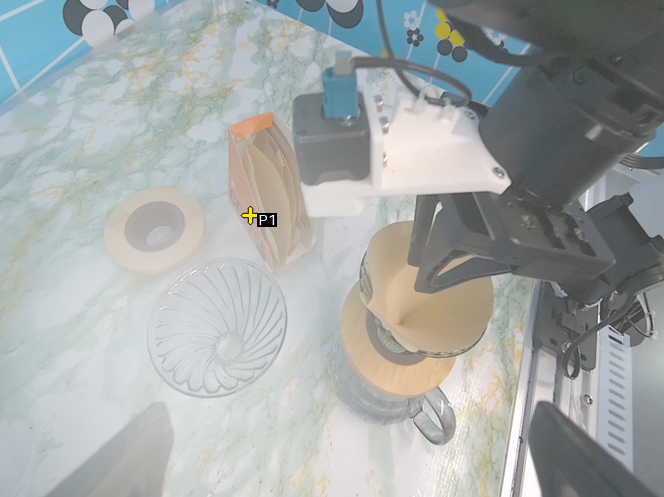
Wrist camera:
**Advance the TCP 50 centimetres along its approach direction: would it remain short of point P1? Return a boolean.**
false

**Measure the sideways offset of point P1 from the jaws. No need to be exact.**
left: 10 centimetres

